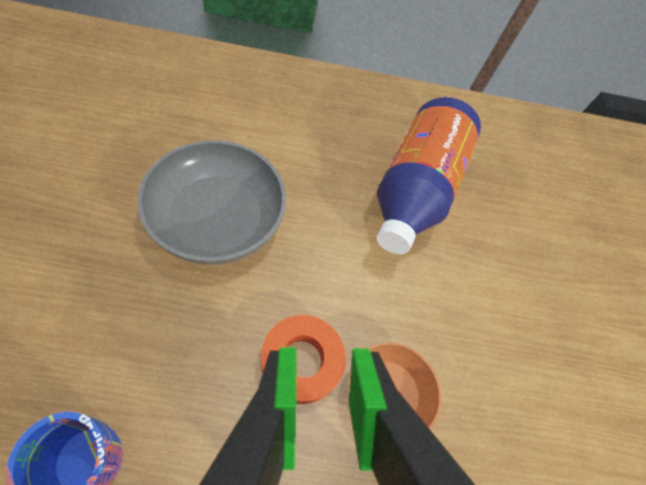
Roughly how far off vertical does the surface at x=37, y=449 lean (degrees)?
2

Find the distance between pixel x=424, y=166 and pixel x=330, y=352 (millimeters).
177

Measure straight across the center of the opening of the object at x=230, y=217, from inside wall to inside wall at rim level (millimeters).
120

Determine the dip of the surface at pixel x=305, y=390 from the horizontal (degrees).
0

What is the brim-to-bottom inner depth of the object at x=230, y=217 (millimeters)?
27

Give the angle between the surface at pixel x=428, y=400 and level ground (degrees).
61

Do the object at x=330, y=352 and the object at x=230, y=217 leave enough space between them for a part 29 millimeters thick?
Yes.

